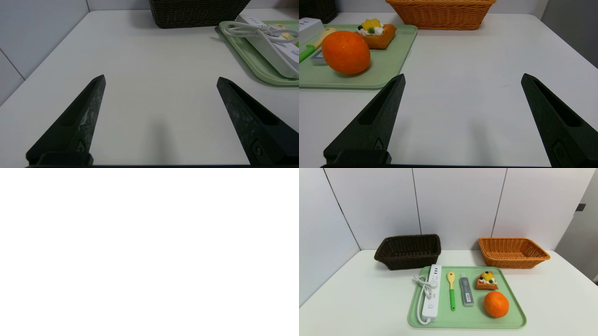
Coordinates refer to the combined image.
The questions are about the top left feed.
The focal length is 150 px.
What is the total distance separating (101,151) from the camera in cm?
17.8

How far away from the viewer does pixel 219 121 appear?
0.204 metres

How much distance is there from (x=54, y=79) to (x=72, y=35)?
0.632 feet

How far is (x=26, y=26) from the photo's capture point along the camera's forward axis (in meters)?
0.285

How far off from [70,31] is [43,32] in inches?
4.66

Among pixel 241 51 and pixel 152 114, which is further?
pixel 241 51

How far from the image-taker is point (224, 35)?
15.54 inches

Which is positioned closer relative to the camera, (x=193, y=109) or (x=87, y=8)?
(x=193, y=109)

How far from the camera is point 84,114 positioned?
0.079 meters

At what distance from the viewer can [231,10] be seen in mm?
402

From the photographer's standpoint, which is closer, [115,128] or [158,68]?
[115,128]

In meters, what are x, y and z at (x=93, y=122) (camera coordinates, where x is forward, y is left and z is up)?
(0.093, 0.035, -0.024)

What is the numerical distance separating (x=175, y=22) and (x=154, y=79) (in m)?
0.228

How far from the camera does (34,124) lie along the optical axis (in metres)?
0.207

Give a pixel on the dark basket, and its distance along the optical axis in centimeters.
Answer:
[198,13], 40.1 centimeters

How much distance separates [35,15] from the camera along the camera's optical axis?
0.307 meters

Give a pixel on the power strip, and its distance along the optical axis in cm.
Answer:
(269, 46), 28.6 cm

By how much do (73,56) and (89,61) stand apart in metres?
0.049

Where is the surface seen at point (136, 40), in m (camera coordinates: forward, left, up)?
(0.387, 0.033, 0.116)
